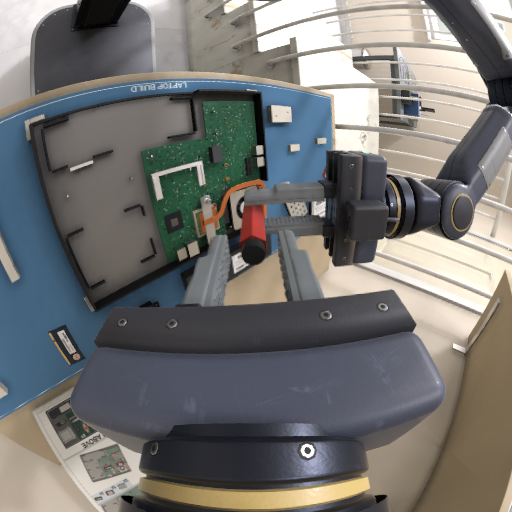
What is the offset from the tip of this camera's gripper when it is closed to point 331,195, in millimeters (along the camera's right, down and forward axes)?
(71, -48, 36)

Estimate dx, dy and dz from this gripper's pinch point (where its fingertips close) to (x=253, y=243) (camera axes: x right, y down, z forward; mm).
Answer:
(0, 0, -16)

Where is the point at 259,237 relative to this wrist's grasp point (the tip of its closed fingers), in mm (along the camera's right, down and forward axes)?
(4, -5, -8)

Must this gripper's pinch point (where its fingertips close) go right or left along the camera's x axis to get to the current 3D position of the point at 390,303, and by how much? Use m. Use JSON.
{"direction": "right", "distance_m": 0.049}

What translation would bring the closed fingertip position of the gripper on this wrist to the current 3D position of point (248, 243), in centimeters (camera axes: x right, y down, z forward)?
(-0.3, 0.0, -1.4)

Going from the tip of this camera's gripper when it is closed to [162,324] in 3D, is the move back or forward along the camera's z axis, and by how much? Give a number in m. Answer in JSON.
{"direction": "back", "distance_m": 0.092}

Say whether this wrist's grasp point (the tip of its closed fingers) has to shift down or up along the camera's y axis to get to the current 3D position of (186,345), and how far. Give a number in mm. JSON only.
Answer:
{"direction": "down", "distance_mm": 35}

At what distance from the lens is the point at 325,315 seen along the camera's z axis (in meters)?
0.069

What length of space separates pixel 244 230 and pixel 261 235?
0.052ft

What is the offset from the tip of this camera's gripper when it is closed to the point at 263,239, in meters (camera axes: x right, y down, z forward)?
(0.007, -0.003, -0.008)

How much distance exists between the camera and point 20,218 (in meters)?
0.156

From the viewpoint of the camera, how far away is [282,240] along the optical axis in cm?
14.4

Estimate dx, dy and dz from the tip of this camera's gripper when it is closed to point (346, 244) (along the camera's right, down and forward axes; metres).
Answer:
(0.090, -0.003, 0.049)

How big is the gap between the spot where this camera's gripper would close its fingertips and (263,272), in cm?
36.0

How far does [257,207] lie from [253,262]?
0.244ft

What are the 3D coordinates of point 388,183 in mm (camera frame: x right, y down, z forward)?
(127, -70, 190)

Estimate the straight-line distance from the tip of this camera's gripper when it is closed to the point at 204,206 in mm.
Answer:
183

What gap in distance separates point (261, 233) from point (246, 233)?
0.035 feet

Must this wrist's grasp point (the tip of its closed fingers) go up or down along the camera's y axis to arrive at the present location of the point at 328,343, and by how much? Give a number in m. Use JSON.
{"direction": "down", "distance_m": 0.033}

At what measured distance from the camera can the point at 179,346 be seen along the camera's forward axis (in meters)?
0.063
